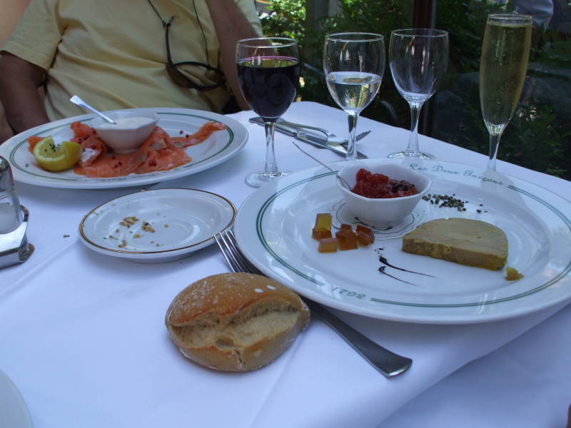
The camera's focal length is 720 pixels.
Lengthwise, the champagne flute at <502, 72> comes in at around 15.9 cm.
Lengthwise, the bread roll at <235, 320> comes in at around 10.5 cm.
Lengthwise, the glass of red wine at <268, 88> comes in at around 15.4 cm.
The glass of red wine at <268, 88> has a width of 5.9 cm.
